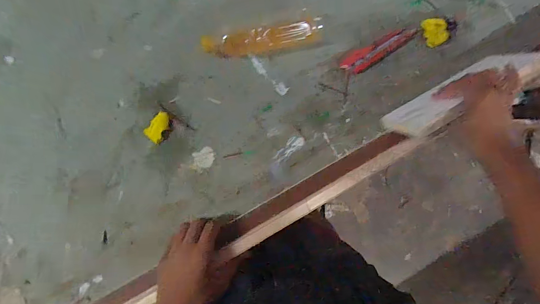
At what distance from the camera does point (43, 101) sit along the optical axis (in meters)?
0.486

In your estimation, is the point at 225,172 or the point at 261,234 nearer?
the point at 261,234

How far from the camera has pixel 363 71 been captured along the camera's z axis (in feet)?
1.740

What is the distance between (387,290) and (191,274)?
0.303 metres

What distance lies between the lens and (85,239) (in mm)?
471

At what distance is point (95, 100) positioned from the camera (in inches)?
19.24

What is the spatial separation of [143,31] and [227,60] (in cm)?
14.8

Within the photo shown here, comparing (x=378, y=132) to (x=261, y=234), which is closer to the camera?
(x=261, y=234)

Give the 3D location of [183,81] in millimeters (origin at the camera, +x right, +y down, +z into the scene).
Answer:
(-143, -117, 495)

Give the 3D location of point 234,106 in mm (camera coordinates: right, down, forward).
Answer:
(-60, -76, 500)

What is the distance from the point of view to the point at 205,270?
389 mm

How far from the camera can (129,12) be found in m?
0.485

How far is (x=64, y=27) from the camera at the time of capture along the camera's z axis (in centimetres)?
48.2

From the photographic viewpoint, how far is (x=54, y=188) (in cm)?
47.6

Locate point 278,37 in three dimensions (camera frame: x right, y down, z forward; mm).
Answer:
(15, -191, 499)

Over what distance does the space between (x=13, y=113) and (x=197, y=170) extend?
31.2 cm

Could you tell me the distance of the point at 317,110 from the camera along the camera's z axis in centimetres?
51.4

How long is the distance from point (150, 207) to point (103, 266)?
0.117 metres

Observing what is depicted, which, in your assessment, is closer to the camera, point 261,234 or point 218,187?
point 261,234

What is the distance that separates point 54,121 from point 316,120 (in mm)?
432

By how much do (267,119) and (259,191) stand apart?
0.122m
